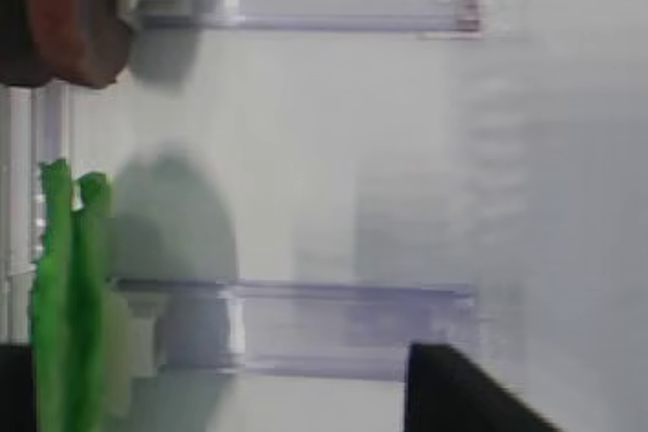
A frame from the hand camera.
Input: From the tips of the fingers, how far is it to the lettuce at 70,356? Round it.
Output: I'd put it at 0.12 meters.
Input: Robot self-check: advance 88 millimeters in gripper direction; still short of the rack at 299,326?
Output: Yes.
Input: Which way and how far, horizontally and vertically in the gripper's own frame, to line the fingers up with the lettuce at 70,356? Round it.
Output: Move the gripper 0.04 meters left and 0.05 meters down.
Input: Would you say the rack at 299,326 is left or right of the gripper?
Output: Right, as far as I can tell.
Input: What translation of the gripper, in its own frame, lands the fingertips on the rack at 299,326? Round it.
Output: The hand-frame displacement from the fingertips to the rack at 299,326 is 0.03 meters right, 0.09 meters down and 0.19 meters forward.
